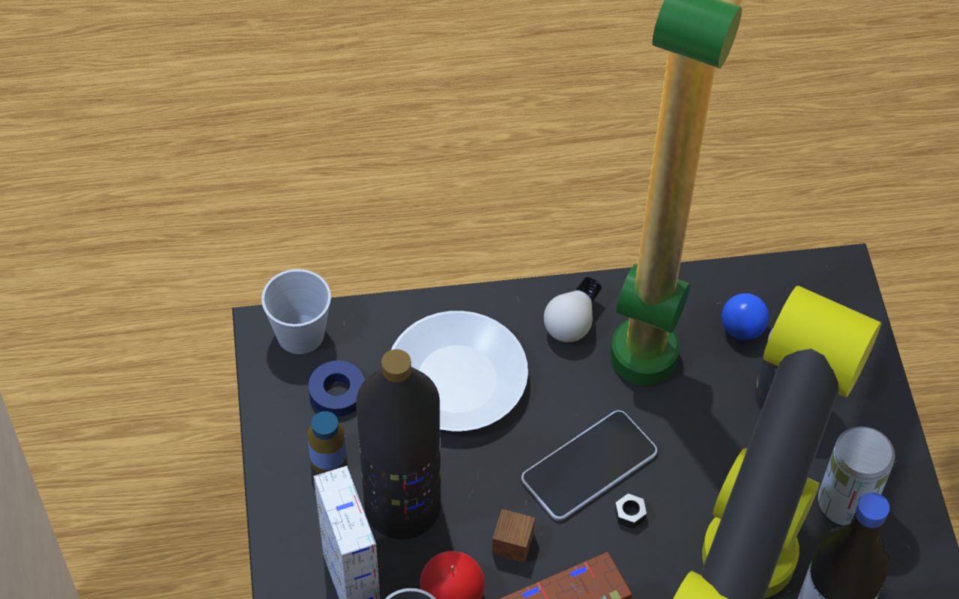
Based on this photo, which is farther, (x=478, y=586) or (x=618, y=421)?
(x=618, y=421)

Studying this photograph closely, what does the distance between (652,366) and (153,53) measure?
1.66 metres

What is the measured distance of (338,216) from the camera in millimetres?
3340

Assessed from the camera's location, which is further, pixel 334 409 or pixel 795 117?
pixel 795 117

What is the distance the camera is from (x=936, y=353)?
3.19 meters

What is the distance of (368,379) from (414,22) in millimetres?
1769

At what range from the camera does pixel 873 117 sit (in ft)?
11.44

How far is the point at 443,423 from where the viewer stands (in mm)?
2185

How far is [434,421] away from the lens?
194.5 cm

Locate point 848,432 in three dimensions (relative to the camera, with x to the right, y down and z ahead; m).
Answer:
(0.409, 0.147, 2.066)

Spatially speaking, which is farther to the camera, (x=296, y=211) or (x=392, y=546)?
(x=296, y=211)

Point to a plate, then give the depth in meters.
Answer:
[467,366], 2.247 meters

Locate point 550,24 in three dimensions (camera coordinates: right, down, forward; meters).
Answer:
(0.137, -0.533, 3.606)

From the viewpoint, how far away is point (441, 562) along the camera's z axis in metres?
2.04

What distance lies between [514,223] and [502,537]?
1320mm

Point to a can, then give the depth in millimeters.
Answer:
(855, 472), 2040 millimeters

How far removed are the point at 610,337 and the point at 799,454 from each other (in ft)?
1.86

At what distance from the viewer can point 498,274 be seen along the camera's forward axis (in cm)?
327.4

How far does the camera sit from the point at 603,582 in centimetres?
198.5
